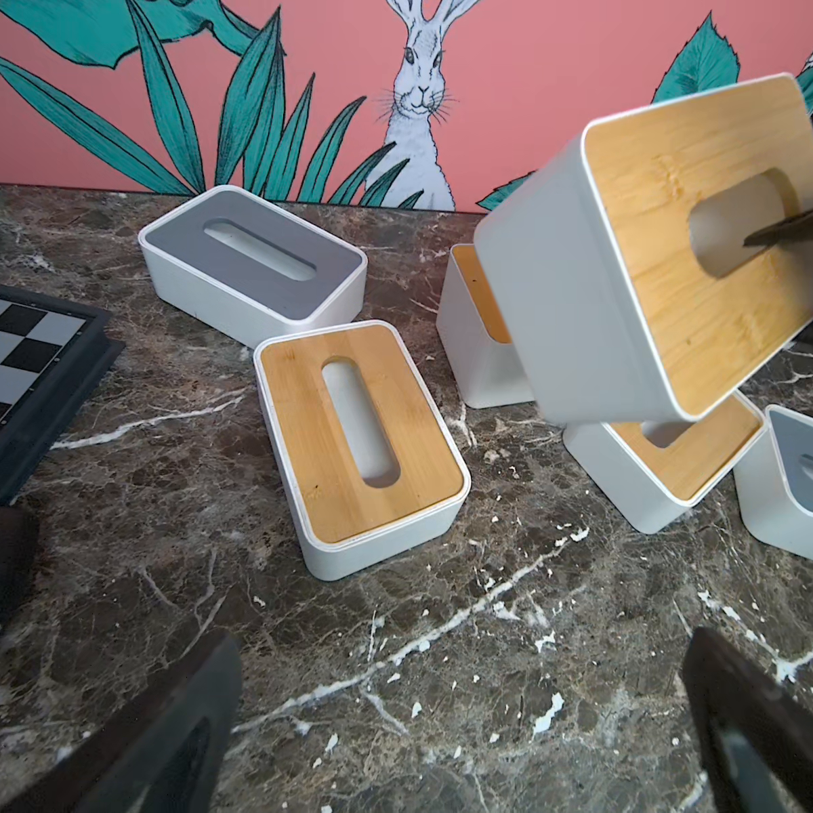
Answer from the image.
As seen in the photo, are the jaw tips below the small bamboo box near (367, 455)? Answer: yes
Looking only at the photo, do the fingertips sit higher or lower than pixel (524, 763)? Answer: higher
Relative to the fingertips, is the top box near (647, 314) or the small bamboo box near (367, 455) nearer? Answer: the top box
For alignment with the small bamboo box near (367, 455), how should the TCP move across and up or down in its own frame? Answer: 68 mm to the left, 106 mm down
